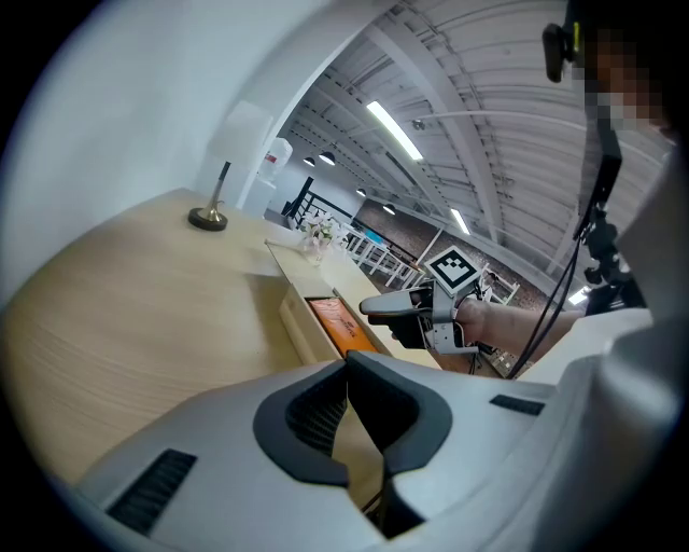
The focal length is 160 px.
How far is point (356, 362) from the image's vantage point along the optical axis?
9.2 cm

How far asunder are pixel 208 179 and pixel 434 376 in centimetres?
124.8

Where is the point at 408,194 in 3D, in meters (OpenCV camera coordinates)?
(1.938, -2.490, 4.576)

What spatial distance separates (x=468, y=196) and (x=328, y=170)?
4174mm

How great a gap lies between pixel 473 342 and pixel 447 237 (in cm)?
522.5

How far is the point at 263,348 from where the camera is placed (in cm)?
23.7

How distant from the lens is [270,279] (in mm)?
402

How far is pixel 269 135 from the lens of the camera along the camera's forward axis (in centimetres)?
78.9

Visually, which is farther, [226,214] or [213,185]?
[213,185]

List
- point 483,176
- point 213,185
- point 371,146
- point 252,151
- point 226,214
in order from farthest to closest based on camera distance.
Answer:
point 371,146, point 483,176, point 213,185, point 226,214, point 252,151

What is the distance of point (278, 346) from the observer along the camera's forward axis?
25.7 centimetres

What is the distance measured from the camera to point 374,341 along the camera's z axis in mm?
285

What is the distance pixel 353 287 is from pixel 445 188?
4137 millimetres

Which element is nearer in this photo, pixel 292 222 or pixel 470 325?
pixel 470 325

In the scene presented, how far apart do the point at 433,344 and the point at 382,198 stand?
5654 mm

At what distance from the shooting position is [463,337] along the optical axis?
0.194 m

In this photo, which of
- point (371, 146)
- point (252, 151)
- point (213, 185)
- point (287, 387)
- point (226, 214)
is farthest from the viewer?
point (371, 146)

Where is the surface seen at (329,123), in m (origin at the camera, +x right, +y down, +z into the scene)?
(-0.418, -3.919, 3.301)

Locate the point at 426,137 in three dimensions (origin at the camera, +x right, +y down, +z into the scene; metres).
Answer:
(1.438, -2.448, 2.209)

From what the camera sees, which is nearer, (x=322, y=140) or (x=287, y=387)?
(x=287, y=387)

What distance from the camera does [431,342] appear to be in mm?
211

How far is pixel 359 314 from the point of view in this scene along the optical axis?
0.512m

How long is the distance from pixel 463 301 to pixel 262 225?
0.777 m
